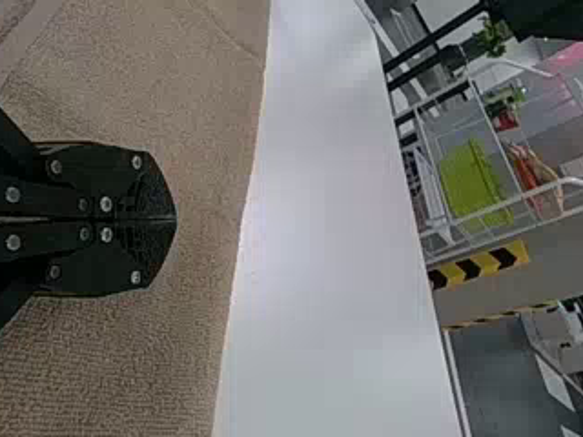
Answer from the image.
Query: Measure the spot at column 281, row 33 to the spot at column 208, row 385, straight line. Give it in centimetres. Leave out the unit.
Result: 42.0
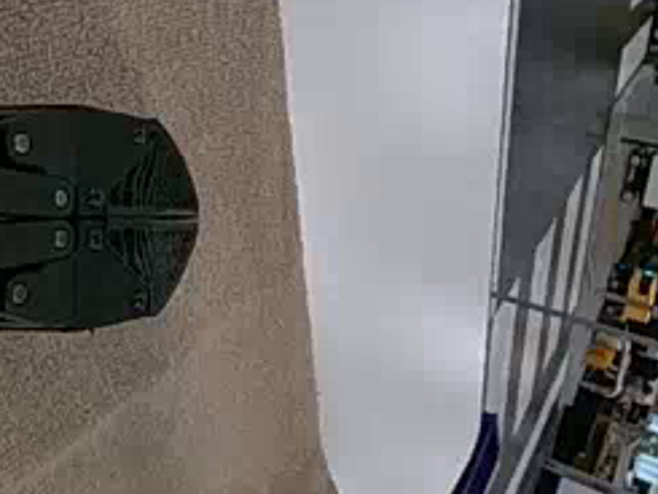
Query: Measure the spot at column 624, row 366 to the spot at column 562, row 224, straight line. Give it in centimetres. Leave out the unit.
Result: 388.5
